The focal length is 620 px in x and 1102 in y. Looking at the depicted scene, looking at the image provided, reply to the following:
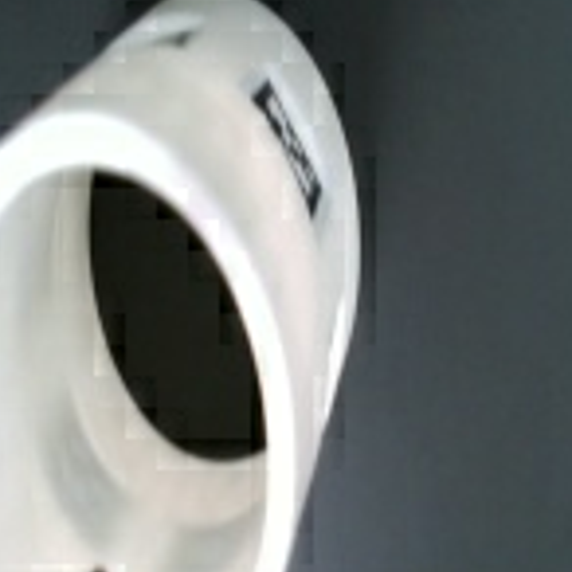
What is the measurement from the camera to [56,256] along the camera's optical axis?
168 mm

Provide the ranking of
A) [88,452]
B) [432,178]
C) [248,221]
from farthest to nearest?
[432,178] → [88,452] → [248,221]

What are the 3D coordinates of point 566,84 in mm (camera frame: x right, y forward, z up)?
(86, 184, 35)

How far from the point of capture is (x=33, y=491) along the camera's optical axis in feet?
0.45

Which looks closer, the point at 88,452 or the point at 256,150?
the point at 256,150

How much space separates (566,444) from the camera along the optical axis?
19.8 cm

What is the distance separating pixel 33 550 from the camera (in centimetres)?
13.1

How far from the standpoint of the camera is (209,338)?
0.667 ft

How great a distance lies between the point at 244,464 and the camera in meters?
0.20

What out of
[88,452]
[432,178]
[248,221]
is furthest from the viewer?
[432,178]

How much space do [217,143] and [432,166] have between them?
103 mm

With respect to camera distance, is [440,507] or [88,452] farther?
[440,507]

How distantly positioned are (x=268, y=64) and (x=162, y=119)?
6.0 cm

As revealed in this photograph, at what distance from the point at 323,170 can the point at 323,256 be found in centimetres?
2.3

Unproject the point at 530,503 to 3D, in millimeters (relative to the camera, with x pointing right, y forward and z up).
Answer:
(82, 201, -41)

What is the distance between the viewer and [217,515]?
0.17 meters

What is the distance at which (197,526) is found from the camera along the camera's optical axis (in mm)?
167

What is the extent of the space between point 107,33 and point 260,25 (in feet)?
0.17

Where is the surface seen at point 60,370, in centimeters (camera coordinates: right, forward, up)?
(-5.7, 16.6, -1.2)

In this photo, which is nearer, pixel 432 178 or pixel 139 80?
pixel 139 80

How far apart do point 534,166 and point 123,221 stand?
0.425 ft

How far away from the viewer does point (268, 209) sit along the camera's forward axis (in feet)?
0.36
